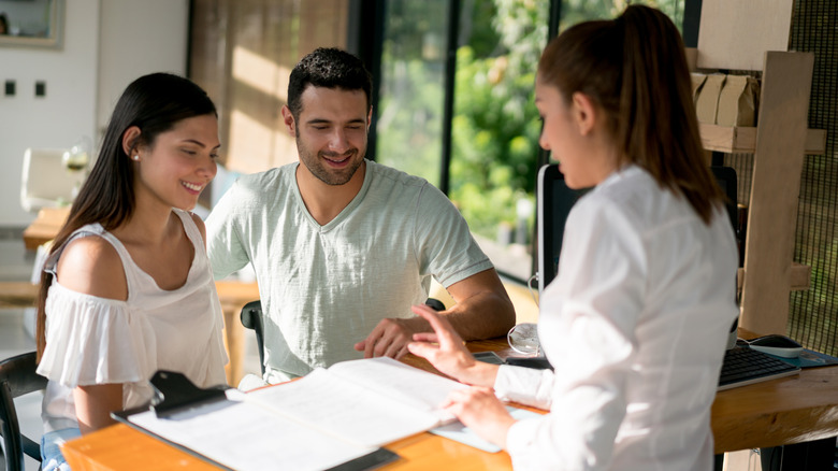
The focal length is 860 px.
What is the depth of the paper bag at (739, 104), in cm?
218.2
